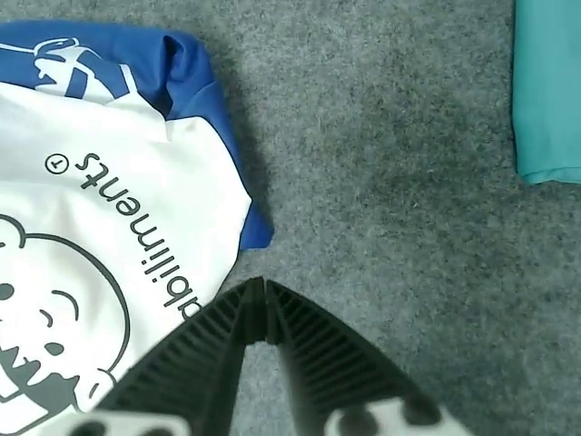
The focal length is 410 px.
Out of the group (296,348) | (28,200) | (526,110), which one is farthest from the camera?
(526,110)

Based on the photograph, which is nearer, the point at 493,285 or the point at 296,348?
the point at 296,348

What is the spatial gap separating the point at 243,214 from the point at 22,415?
0.166m

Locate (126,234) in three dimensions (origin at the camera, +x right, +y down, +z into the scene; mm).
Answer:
(-91, 9, 230)

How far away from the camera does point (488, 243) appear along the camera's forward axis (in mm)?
252

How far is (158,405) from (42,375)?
0.639ft

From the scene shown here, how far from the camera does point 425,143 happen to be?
0.260m

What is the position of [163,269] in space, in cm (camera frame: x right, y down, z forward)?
(-7.2, 2.9, 23.6)

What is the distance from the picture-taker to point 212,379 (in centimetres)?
8.4

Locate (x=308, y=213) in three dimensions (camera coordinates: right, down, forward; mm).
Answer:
(13, -4, 265)

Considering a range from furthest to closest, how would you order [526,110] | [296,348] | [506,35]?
[506,35]
[526,110]
[296,348]

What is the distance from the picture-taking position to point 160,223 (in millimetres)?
235

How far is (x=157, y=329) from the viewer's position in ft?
0.774

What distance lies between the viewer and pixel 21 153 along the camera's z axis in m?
0.216

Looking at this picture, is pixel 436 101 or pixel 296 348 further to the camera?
pixel 436 101

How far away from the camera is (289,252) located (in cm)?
26.5

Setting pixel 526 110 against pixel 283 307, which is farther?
pixel 526 110

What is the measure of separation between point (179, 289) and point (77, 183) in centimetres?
8.0

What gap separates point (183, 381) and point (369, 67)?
23.7 cm

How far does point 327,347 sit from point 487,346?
0.195 meters

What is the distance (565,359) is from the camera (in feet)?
0.797

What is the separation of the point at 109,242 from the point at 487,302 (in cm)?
22.3

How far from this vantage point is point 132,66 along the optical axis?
0.755ft
